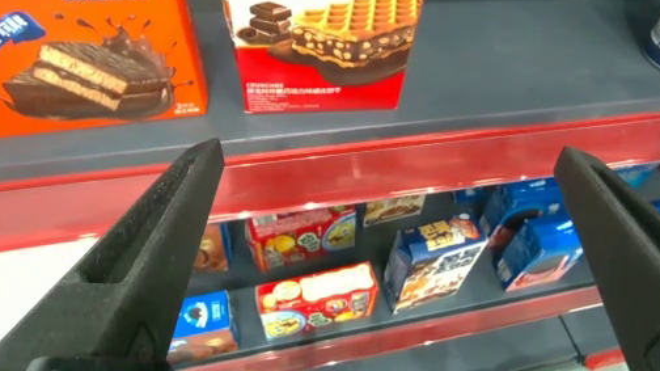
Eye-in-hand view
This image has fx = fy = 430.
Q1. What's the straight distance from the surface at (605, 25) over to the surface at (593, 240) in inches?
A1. 13.1 in.

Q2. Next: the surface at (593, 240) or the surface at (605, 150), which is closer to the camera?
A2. The surface at (593, 240).

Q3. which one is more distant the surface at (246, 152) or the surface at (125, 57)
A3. The surface at (246, 152).

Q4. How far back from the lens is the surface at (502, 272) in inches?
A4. 24.0 in.

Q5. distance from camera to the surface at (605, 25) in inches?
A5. 13.9 in.

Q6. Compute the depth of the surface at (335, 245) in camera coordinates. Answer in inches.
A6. 24.0 in.

